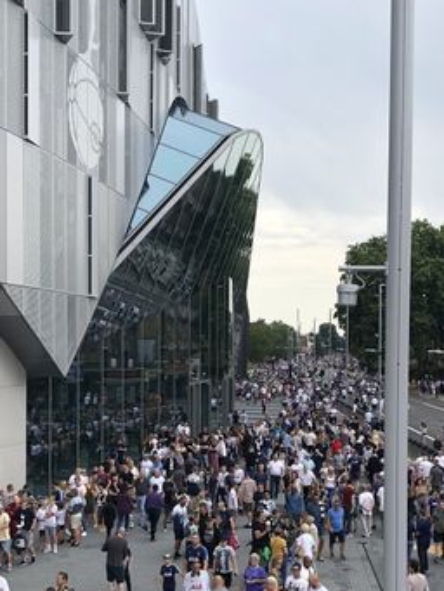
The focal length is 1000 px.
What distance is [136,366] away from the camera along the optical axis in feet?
110

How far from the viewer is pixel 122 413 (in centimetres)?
3198

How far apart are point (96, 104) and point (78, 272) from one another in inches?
212

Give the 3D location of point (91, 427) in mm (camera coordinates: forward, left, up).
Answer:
(29412, 3854, -3887)

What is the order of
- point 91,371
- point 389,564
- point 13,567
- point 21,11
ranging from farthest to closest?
point 91,371 > point 21,11 > point 13,567 > point 389,564

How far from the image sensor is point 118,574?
16.6 meters

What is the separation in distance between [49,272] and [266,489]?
7.90m

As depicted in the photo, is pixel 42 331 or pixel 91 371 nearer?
pixel 42 331

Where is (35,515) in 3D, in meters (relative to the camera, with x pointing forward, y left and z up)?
(20.98, 3.93, -4.65)

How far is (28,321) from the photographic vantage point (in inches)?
933

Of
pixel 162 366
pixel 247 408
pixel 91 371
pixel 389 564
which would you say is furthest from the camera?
pixel 247 408

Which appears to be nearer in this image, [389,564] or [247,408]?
[389,564]

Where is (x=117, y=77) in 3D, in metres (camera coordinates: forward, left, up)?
(31.96, 3.27, 6.80)

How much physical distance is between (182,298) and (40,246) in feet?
50.5

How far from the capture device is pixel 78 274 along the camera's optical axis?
90.3ft

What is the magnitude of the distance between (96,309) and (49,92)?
21.6ft

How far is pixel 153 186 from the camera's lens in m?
35.7

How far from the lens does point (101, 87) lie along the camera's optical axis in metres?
30.3

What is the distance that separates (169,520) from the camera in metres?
24.5

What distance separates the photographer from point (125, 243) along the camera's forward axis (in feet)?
107

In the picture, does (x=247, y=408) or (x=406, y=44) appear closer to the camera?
(x=406, y=44)

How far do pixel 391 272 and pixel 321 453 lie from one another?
945 inches

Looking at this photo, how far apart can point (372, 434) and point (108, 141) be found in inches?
551
